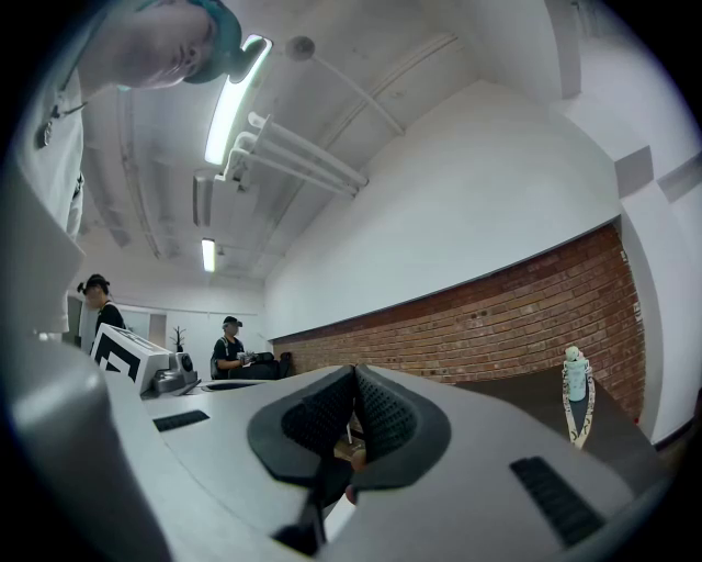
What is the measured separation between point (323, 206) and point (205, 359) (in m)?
4.298

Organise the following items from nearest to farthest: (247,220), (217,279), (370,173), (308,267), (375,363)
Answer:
1. (375,363)
2. (370,173)
3. (247,220)
4. (308,267)
5. (217,279)

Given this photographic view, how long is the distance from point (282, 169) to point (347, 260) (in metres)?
1.272

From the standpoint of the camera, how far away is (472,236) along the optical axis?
0.995 metres

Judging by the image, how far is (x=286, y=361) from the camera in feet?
10.176

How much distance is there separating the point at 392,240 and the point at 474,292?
0.836 meters

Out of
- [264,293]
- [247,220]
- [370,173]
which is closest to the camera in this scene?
[370,173]

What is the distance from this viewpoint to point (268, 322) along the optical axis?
13.555 feet

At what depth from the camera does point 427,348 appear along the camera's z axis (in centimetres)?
129.3

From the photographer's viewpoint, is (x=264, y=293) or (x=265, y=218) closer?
(x=265, y=218)

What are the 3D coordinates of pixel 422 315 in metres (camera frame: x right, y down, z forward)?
(0.623, 0.303, 1.370)

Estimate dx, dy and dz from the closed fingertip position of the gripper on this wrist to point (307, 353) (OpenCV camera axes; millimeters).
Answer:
(-782, 1252, 2661)

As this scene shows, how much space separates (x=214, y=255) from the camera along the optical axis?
2.701 metres

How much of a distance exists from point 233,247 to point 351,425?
3.905 m

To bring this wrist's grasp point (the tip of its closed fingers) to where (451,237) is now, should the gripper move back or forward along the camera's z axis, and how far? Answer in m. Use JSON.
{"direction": "forward", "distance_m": 1.004}

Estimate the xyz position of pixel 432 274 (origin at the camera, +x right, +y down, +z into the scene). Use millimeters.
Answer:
(623, -47, 1199)

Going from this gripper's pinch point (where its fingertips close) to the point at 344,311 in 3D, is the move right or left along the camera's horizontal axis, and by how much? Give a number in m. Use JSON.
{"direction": "left", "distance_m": 0.072}

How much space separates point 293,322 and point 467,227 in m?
2.925

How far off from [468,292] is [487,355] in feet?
1.587

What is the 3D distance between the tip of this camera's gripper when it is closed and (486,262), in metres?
1.224

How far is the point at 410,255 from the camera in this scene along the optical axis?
1.356 meters

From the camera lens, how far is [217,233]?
2.362 m

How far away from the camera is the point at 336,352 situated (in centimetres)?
218.9

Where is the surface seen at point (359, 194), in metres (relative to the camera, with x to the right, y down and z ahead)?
(0.094, -1.087, 1.945)

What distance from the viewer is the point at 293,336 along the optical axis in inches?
128.86

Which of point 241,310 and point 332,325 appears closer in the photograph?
point 332,325

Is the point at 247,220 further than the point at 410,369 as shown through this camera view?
Yes
